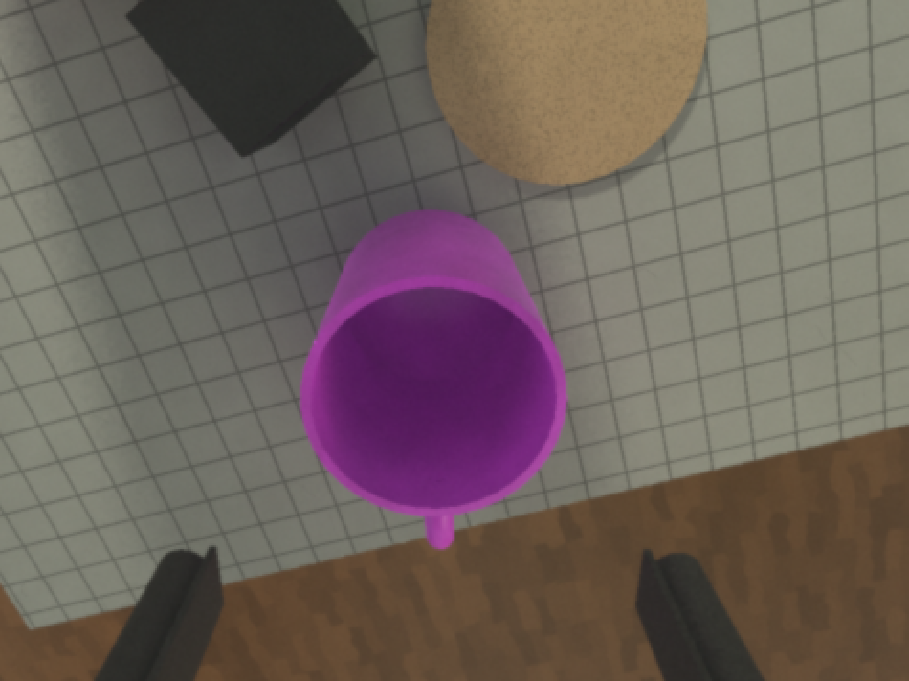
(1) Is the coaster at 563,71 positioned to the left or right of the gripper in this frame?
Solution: right
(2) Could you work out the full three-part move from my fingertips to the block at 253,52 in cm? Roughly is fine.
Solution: left 5; up 11; forward 11
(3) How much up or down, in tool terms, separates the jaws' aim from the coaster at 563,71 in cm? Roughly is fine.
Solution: up 10
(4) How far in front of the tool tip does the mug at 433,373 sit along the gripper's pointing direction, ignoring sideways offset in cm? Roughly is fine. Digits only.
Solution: 15
